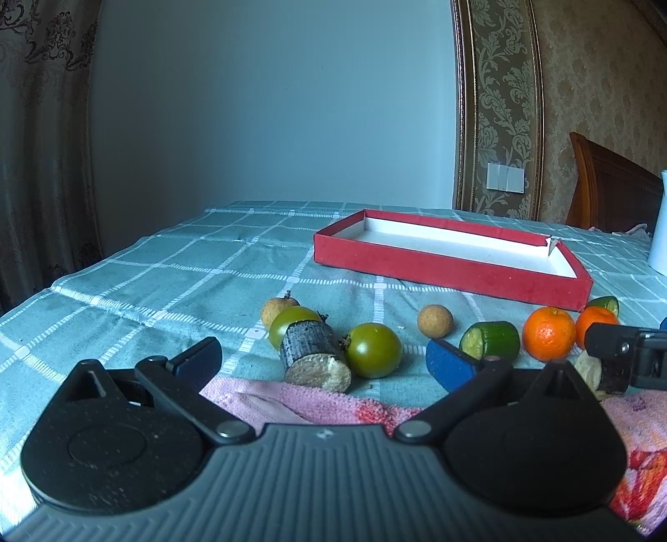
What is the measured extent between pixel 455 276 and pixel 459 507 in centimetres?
27.6

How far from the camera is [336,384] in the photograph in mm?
156

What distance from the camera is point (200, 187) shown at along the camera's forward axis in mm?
913

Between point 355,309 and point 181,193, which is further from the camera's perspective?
point 181,193

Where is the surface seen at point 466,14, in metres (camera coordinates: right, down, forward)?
(0.479, -0.841, 0.707)

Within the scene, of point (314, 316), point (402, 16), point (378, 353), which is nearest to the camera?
point (378, 353)

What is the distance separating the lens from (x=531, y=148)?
35.10 inches

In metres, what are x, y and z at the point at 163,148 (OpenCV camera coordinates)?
(-0.517, -0.371, 0.854)

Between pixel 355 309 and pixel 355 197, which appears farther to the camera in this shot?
pixel 355 197

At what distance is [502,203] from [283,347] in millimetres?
1046

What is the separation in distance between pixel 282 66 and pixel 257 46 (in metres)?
0.114

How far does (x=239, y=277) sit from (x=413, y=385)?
21.9 cm

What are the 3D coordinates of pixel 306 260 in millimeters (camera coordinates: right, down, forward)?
(-21, -4, 373)

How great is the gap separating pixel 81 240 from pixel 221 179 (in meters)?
0.556

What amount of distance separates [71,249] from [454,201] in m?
1.268

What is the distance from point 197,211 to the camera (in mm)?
936

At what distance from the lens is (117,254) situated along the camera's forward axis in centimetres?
39.0

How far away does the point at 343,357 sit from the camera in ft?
0.529

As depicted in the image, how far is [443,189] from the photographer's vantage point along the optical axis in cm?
97.1

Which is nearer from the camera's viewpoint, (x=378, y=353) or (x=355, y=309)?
(x=378, y=353)

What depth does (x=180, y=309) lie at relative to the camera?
247 mm

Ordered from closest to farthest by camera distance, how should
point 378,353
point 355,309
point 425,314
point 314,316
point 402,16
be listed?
point 378,353 → point 314,316 → point 425,314 → point 355,309 → point 402,16

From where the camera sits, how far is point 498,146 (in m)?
0.880
